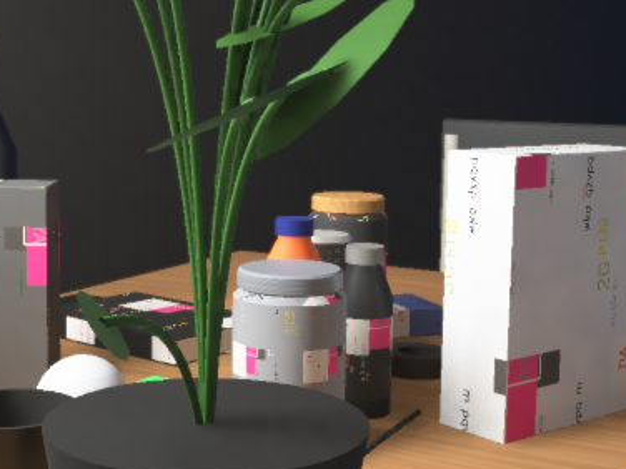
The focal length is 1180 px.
Need depth of the bottle at 368,330 from the camera. Answer: about 91.5 cm
Can you tell if point 347,411 is more than 100 cm away from the camera? (Y/N) Answer: N
Can you estimate how far the bottle at 368,330 is from point 490,391? Answer: about 10.4 cm
